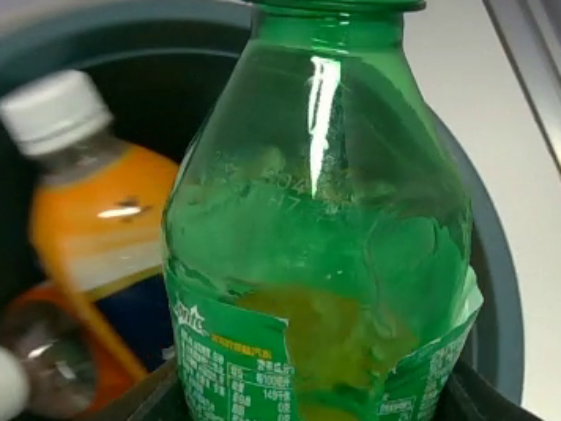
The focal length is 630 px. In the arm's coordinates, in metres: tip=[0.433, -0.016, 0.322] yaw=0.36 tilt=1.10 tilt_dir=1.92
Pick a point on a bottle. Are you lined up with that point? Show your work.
Bottle: pixel (320, 276)
Where the gripper would land, going straight down: (316, 358)
Error right in the image ~ 0.002 m
Error up in the image ~ 0.007 m
Image right, in the arm's axes = (cos(yaw), sin(yaw)) = (cos(0.36), sin(0.36)) = (0.936, 0.352)
Image up, in the arm's axes = (-sin(yaw), cos(yaw)) = (-0.352, 0.936)
Move = error right * image right + error up * image up = 0.002 * (0.936, 0.352) + 0.007 * (-0.352, 0.936) = (-0.001, 0.007) m
Goal = tip + move = (0.433, -0.016) + (-0.001, 0.007) = (0.432, -0.009) m
Distance to move = sqrt((-0.001)**2 + 0.007**2) = 0.007 m
Lined up (within 0.02 m)? 0.007 < 0.02, so yes
